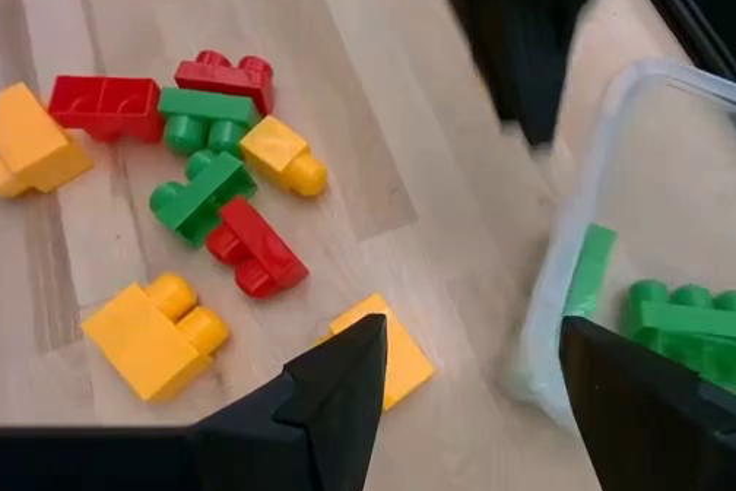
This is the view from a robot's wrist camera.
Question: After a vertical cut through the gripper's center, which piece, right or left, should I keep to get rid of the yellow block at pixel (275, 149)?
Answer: right

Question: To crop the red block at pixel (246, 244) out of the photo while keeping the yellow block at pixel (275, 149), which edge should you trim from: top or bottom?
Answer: bottom

